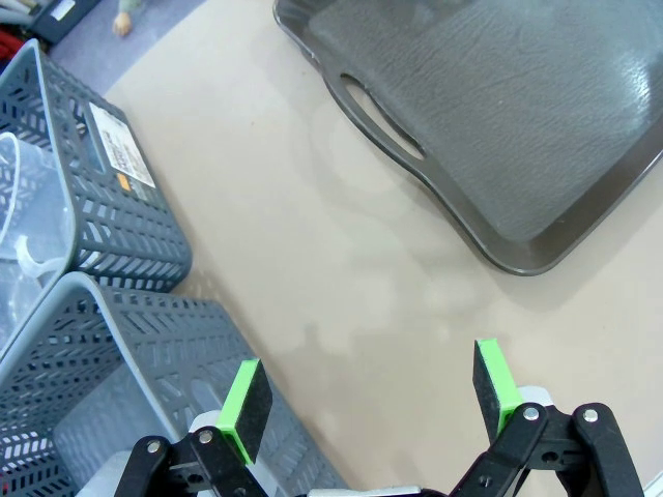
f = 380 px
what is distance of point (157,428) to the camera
265 mm
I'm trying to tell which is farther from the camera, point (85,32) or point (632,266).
point (85,32)
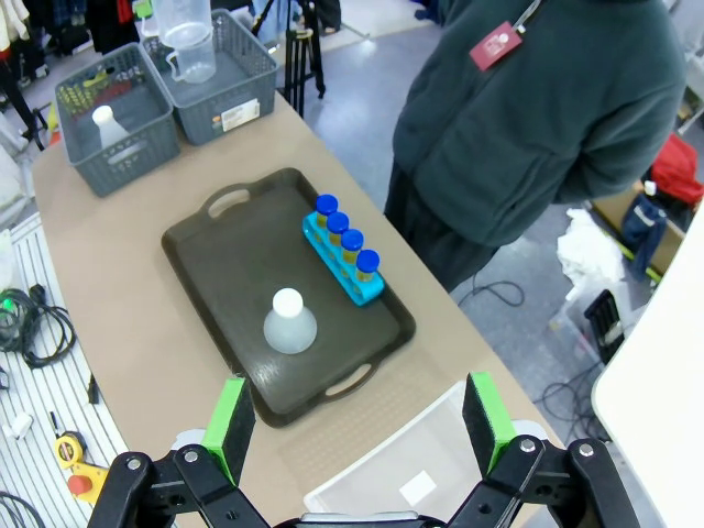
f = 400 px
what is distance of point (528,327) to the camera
1681 mm
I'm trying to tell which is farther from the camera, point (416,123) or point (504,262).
point (504,262)
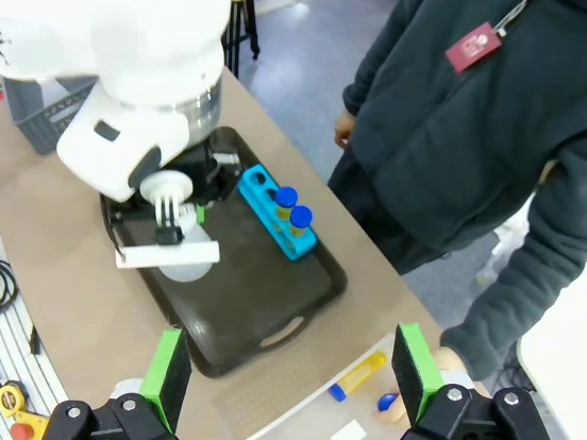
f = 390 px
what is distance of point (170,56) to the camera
208 mm
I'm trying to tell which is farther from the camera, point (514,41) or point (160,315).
point (160,315)
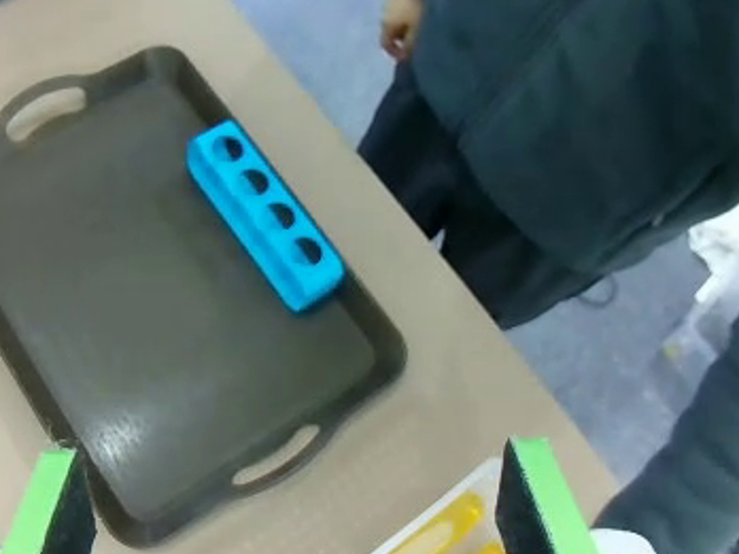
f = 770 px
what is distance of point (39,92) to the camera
650 mm
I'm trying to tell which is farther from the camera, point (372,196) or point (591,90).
point (372,196)
